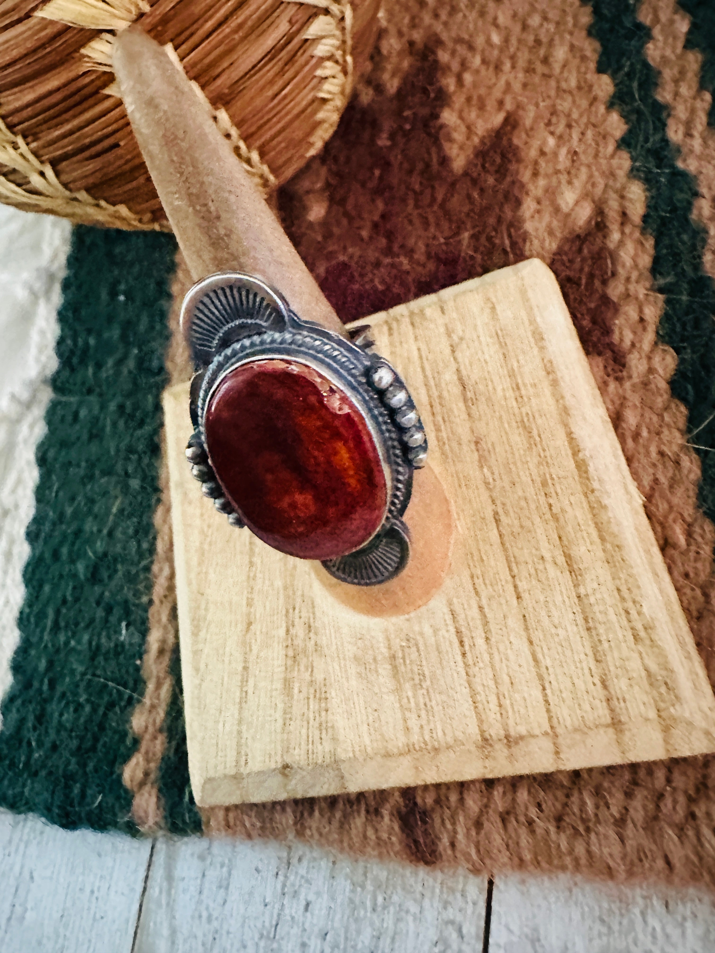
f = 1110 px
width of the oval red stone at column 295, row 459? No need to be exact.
17 mm.
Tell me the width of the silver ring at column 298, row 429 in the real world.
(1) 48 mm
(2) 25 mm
(2) 25 mm
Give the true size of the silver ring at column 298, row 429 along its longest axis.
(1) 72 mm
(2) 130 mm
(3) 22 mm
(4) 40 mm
(4) 40 mm
